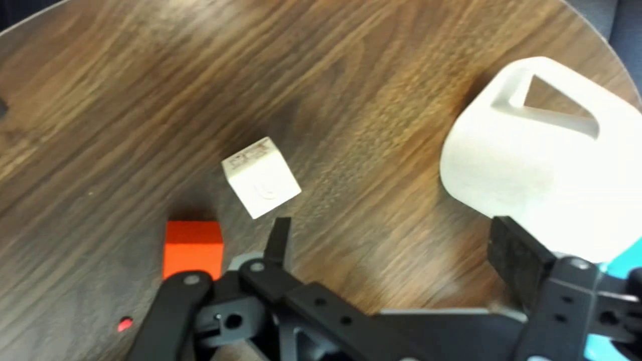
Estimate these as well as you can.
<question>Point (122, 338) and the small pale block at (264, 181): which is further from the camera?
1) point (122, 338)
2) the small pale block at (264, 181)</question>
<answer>1</answer>
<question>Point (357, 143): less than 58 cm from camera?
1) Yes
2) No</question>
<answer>1</answer>
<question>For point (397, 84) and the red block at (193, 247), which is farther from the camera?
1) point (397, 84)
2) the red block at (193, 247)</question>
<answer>1</answer>
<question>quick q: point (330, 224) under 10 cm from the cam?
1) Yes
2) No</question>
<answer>2</answer>
